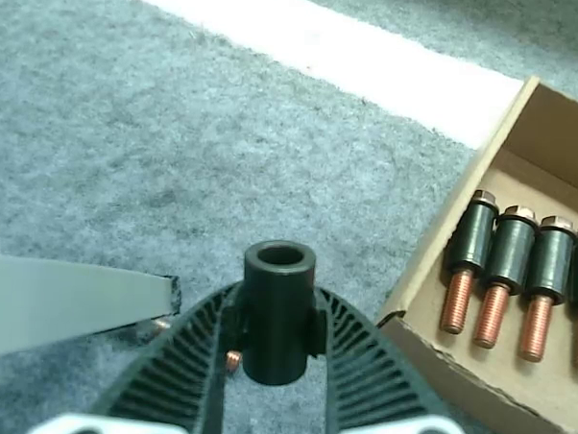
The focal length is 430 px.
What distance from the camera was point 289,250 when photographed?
11.9cm

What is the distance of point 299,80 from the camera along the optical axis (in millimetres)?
271

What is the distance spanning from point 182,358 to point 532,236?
7.42 inches

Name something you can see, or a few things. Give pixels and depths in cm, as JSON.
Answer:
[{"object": "black sleeve", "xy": [279, 272], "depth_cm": 10.7}]

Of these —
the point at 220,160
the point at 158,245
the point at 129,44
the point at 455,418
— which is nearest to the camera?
the point at 455,418

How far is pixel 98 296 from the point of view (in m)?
0.124

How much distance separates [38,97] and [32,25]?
0.062 meters

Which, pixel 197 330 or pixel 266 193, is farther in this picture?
pixel 266 193

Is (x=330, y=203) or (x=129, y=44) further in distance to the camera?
(x=129, y=44)

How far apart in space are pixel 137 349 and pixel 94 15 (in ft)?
0.712

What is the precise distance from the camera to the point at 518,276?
200mm

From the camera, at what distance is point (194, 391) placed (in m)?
0.086

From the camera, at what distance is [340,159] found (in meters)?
0.244

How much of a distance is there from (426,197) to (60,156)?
0.197 meters

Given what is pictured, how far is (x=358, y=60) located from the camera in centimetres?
28.5

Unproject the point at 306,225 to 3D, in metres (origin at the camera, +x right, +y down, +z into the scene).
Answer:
(0.009, 0.004, 0.223)

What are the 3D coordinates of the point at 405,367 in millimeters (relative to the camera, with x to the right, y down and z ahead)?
(24, 31, 88)

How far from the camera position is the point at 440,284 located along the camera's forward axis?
21.2cm
